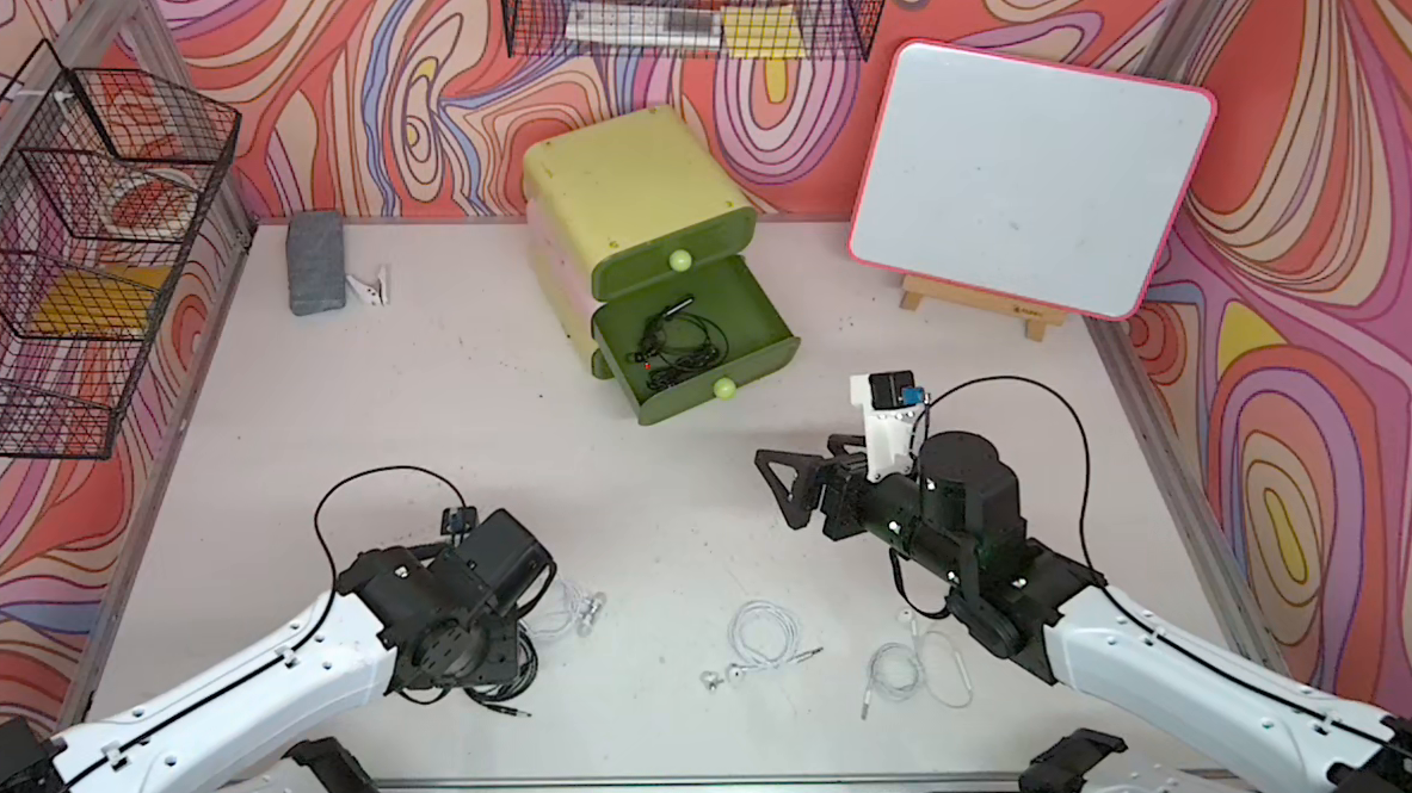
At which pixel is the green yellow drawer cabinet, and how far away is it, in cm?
(636, 234), 90.7 cm
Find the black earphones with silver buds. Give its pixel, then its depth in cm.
(667, 365), 96.0 cm
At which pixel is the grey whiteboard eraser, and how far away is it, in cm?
(316, 245), 116.2 cm
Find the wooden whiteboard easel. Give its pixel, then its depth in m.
(1036, 321), 1.074 m
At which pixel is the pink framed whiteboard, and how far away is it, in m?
(1027, 178), 1.032 m
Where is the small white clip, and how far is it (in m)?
(374, 293), 1.113 m
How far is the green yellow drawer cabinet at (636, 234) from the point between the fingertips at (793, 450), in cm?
26.8
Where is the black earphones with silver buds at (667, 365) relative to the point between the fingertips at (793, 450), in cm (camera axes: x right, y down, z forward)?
-11.3, -7.2, 12.3
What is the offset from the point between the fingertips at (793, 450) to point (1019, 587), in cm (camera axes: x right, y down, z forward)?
12.1, 6.3, -21.1
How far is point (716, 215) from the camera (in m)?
0.93
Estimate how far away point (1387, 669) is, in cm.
77.2
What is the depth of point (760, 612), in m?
0.88
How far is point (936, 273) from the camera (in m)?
1.09
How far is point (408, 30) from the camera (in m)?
1.04
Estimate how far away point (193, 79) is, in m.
1.07
